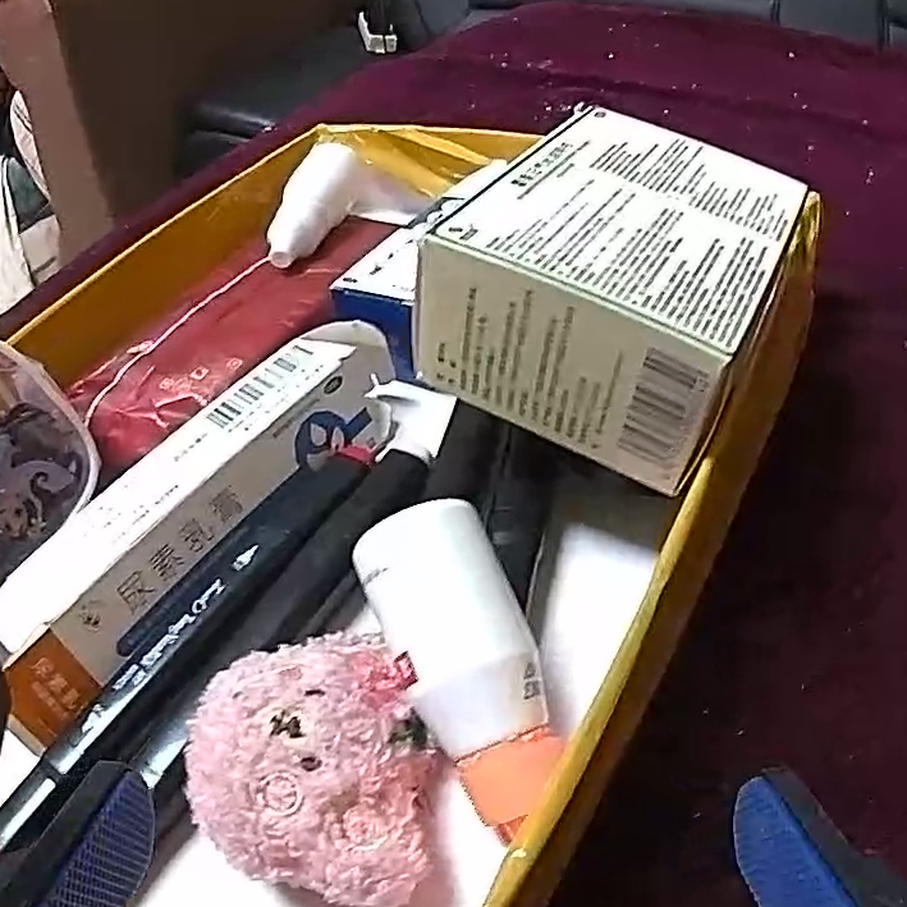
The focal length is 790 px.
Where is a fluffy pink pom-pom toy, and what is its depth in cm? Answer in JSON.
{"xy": [308, 757], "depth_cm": 14.0}
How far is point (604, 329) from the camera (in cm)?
14.8
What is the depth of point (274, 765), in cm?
13.8
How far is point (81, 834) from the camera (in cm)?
8.7
